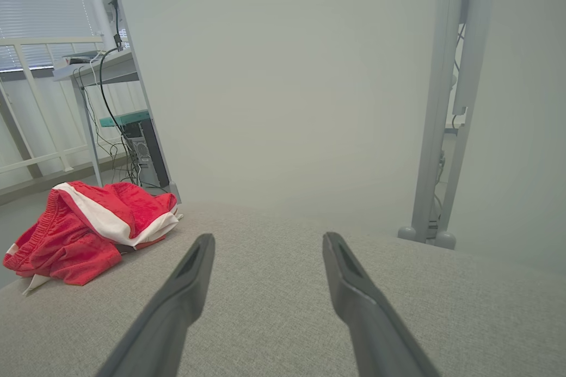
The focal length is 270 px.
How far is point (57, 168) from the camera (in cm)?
193.8
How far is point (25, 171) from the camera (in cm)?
178.5
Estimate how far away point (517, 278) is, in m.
0.274
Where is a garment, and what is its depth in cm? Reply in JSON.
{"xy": [85, 233], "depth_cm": 37.4}
